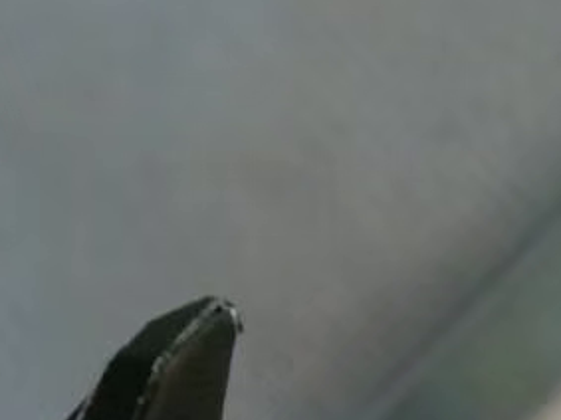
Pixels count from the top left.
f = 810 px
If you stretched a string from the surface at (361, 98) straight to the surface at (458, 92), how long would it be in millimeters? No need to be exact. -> 44mm
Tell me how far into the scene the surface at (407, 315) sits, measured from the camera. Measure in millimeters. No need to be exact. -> 337mm
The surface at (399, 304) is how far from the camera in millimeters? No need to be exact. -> 339mm
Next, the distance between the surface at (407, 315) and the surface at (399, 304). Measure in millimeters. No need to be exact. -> 6mm
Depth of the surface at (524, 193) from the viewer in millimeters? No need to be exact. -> 343mm
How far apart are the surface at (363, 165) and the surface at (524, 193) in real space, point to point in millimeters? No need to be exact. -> 71mm
